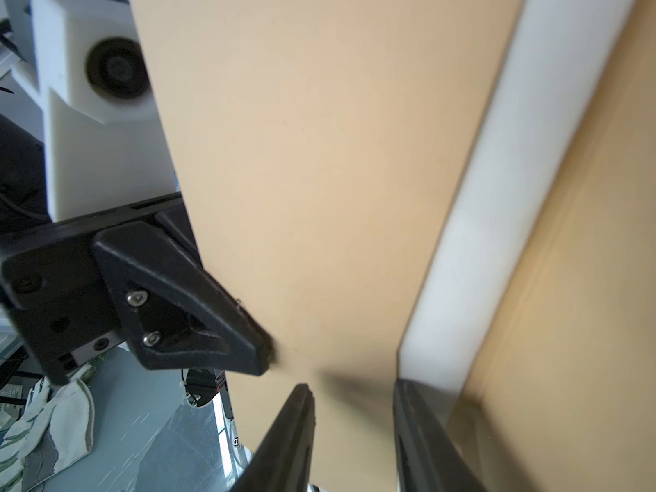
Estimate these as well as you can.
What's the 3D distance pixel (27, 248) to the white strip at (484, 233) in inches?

5.4 in

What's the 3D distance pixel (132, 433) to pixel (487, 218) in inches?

25.3 in

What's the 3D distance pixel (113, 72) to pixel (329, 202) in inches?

2.8 in

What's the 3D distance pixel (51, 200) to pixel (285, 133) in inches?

4.2 in

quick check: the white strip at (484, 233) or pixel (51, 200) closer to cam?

the white strip at (484, 233)

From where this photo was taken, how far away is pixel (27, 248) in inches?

3.8 in

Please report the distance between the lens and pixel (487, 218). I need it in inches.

2.0 in

